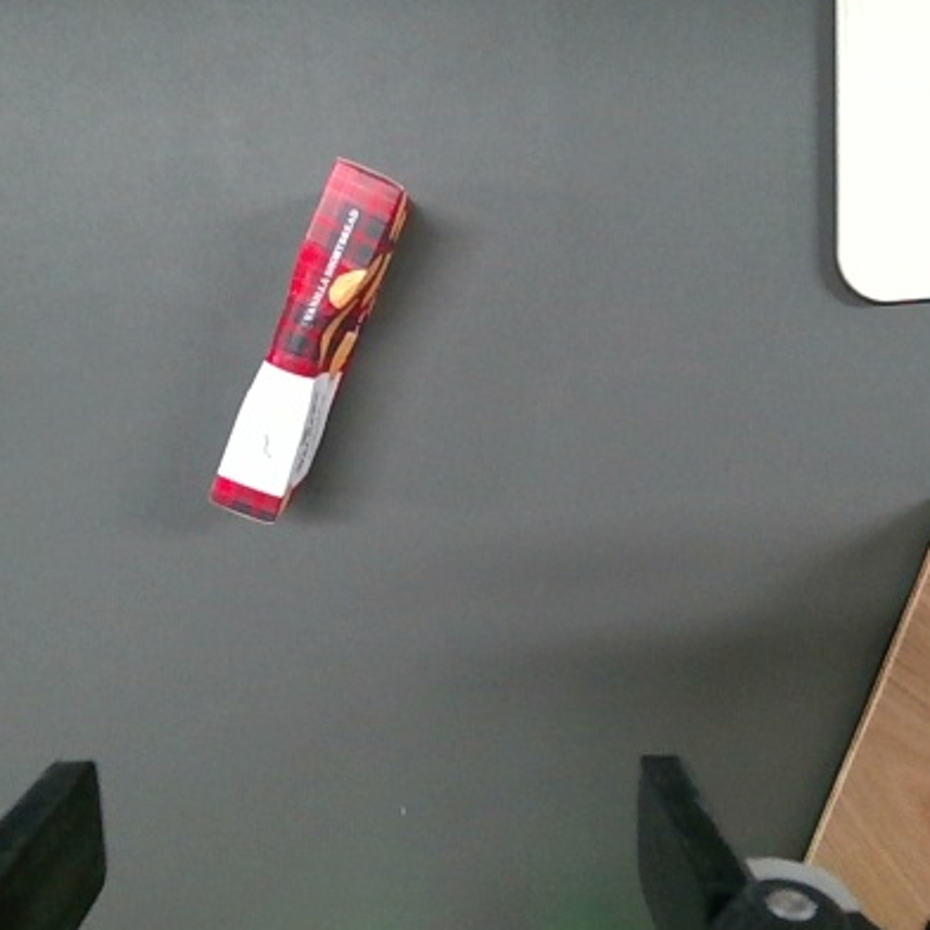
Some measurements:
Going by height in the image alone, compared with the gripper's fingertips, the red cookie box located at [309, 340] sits higher.
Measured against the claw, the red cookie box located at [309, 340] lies left.
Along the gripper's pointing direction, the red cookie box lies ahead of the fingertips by 0.393 m.
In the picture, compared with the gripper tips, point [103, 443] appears higher.
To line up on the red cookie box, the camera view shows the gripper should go up.
